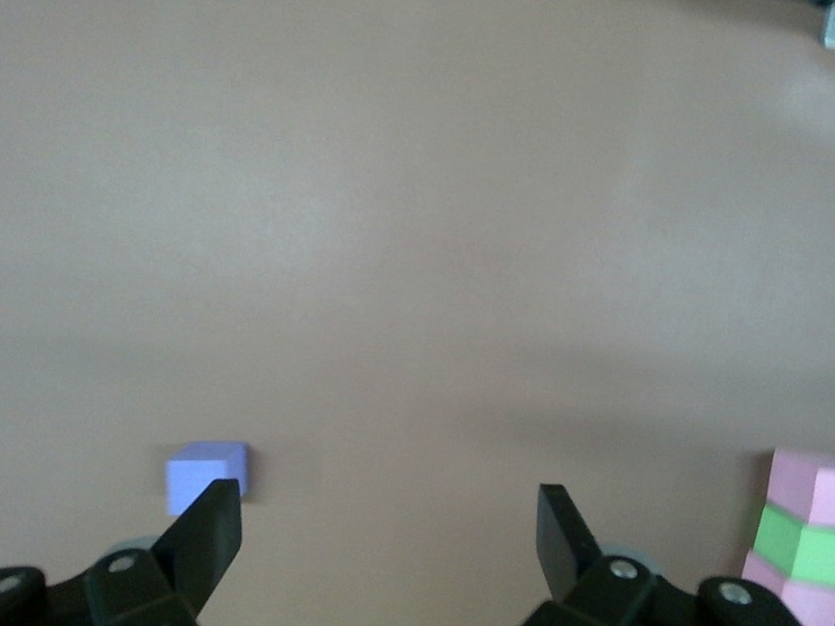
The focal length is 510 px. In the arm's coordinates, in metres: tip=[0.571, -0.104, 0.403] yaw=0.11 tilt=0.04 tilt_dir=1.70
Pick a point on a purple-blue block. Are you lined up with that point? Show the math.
Purple-blue block: pixel (204, 462)
Spot straight below the gripper: (413, 355)
Error right in the picture ≈ -0.217 m
Error up in the picture ≈ -0.101 m
Picture right, in the arm's axes = (cos(yaw), sin(yaw)) = (cos(0.11), sin(0.11)) = (0.994, 0.110)
Picture up, in the arm's axes = (-sin(yaw), cos(yaw)) = (-0.110, 0.994)
Move = error right × picture right + error up × picture up = -0.217 × (0.994, 0.110) + (-0.101) × (-0.110, 0.994) = (-0.205, -0.124) m
Target = tip + move = (0.571, -0.104) + (-0.205, -0.124) = (0.366, -0.228) m
Distance to move = √((-0.205)² + (-0.124)²) = 0.240 m
Lined up (within 0.02 m)? 0.240 ≥ 0.02, so no
